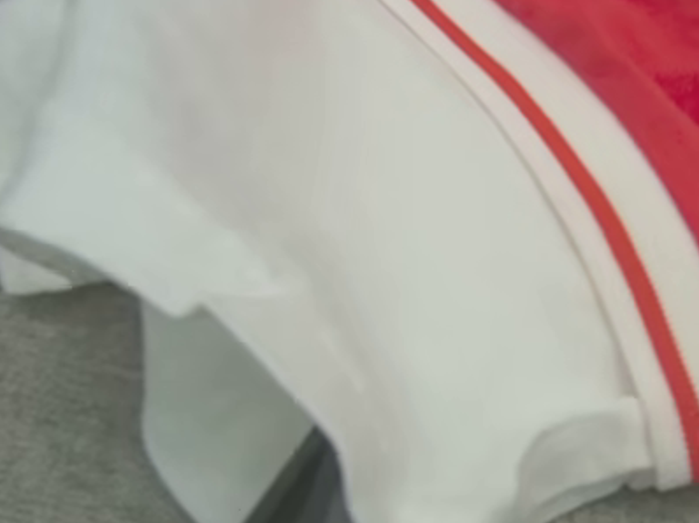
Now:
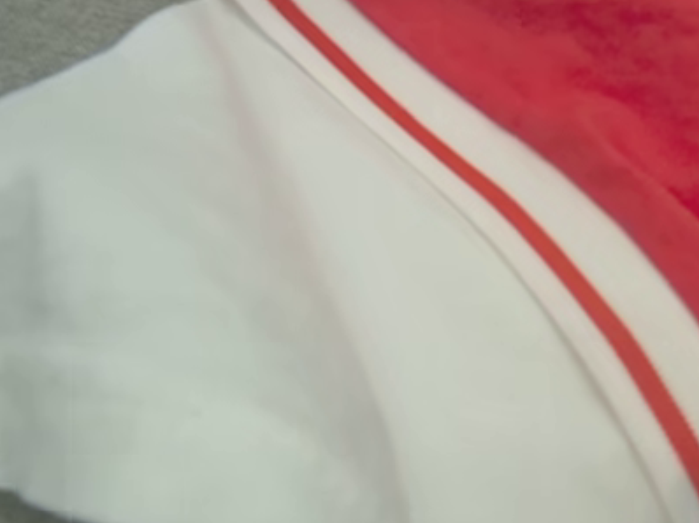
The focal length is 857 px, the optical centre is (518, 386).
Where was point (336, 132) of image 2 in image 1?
[368, 15]
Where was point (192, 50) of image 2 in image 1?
out of view
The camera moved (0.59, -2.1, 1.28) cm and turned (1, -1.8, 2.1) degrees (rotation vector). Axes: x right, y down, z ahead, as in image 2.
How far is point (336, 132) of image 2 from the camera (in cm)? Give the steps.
Same point in image 1: (368, 15)
Lens distortion: small
Corrected for the turn = (368, 15) rotated by (-1, 1.8, -2.1) degrees = (384, 40)
Disparity in y = 40 − 132 = -92 px
Pixels from centre = 40 − 386 = -346 px
Depth = (focal length × move down − pixels from centre × move ahead) ÷ disparity = (857 × (-2.1) − (-346) × 1.28) ÷ (-92) = (-1799.7 − (-442.88)) ÷ (-92) = -1356.82 ÷ (-92) = 14.7 cm
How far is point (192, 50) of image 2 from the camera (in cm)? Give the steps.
Same point in image 1: out of view, so can't triangulate
Depth by eye ≈ 14.3 cm
